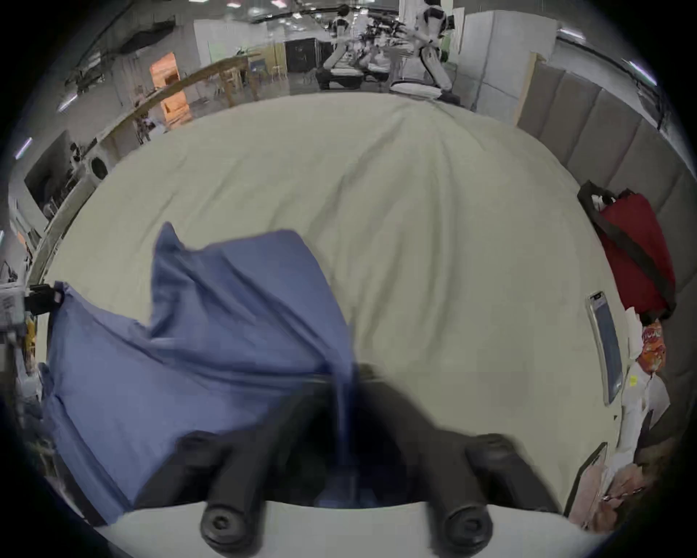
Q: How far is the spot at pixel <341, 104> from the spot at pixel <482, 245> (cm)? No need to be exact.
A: roughly 49 cm
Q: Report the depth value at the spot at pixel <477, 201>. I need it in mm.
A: roughly 198 mm
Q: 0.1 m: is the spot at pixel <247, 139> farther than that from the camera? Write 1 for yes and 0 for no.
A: 1
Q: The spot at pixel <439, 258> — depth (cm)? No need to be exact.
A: roughly 16 cm
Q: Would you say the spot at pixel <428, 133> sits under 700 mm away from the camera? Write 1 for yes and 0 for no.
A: 1
